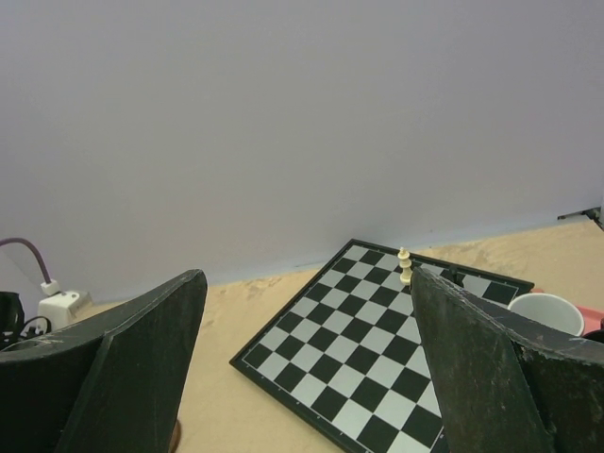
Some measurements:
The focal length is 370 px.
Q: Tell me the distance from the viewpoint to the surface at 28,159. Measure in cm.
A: 68.9 cm
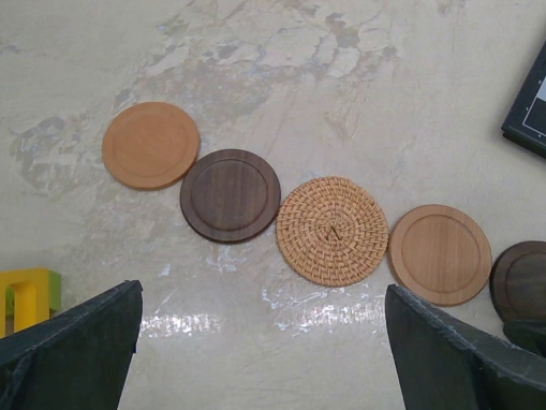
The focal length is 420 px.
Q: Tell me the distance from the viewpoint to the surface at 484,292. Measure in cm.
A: 34.9 cm
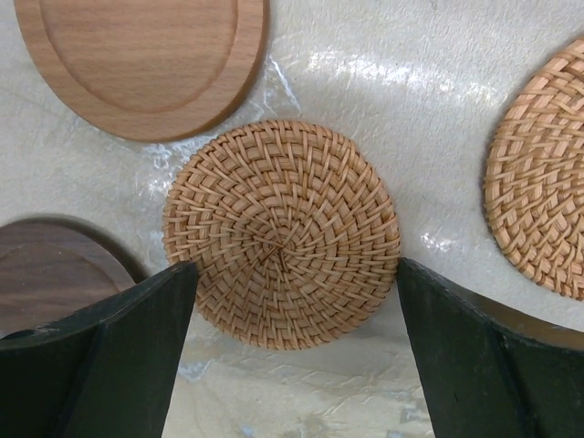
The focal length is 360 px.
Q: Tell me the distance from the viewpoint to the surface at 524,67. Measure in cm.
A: 12.5 cm
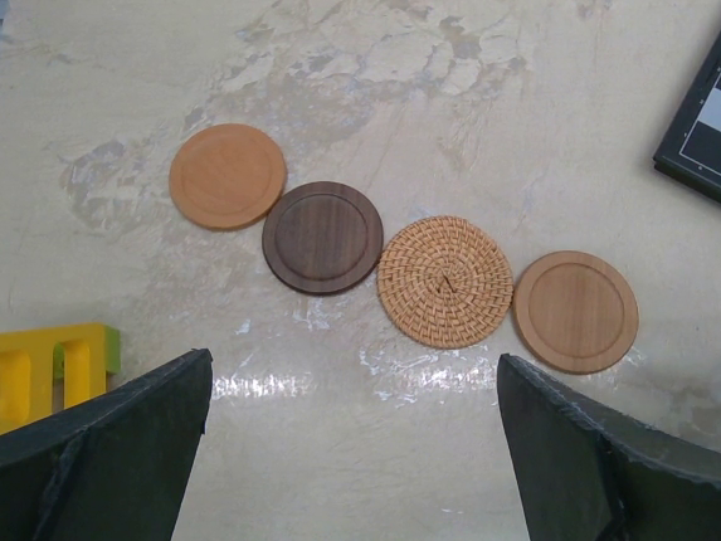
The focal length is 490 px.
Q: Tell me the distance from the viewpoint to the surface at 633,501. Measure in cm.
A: 6.9 cm
